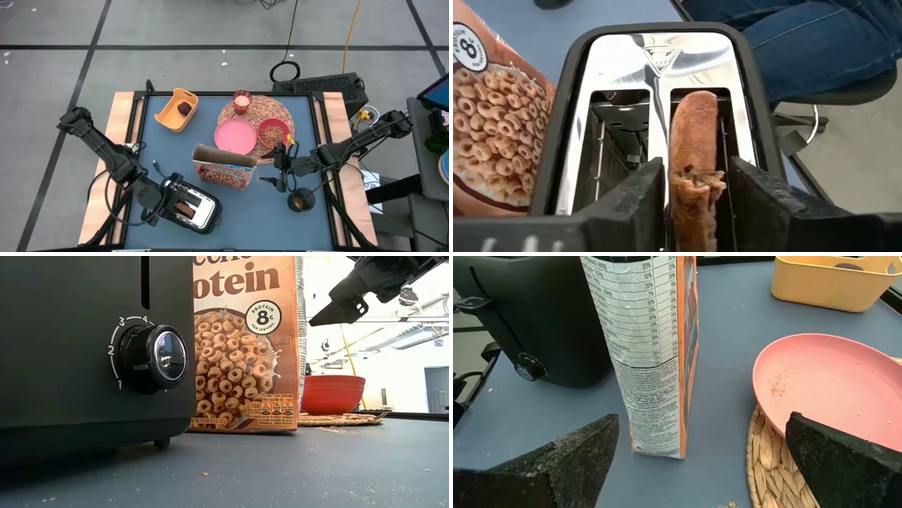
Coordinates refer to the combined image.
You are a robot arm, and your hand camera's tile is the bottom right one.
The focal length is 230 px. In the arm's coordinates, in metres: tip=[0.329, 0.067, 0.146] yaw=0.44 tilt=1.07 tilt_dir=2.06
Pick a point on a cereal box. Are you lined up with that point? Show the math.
Cereal box: pixel (653, 347)
Going straight down, the gripper lands at: (701, 500)
Error right in the image ≈ -0.021 m
Error up in the image ≈ 0.029 m
Image right, in the arm's axes = (cos(yaw), sin(yaw)) = (cos(0.44), sin(0.44)) = (0.905, 0.426)
Image up, in the arm's axes = (-sin(yaw), cos(yaw)) = (-0.426, 0.905)
Move = error right × image right + error up × image up = -0.021 × (0.905, 0.426) + 0.029 × (-0.426, 0.905) = (-0.031, 0.017) m
Target = tip + move = (0.329, 0.067) + (-0.031, 0.017) = (0.298, 0.084) m
Distance to move = √((-0.031)² + 0.017²) = 0.035 m
Lined up (within 0.02 m)? 0.035 ≥ 0.02, so no
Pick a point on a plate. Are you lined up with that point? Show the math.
Plate: pixel (832, 389)
Going straight down, the gripper lands at: (701, 500)
Error right in the image ≈ 0.175 m
Error up in the image ≈ 0.125 m
Image right, in the arm's axes = (cos(yaw), sin(yaw)) = (cos(0.44), sin(0.44)) = (0.905, 0.426)
Image up, in the arm's axes = (-sin(yaw), cos(yaw)) = (-0.426, 0.905)
Move = error right × image right + error up × image up = 0.175 × (0.905, 0.426) + 0.125 × (-0.426, 0.905) = (0.105, 0.188) m
Target = tip + move = (0.329, 0.067) + (0.105, 0.188) = (0.434, 0.255) m
Distance to move = √(0.105² + 0.188²) = 0.215 m
Lined up (within 0.02 m)? 0.215 ≥ 0.02, so no
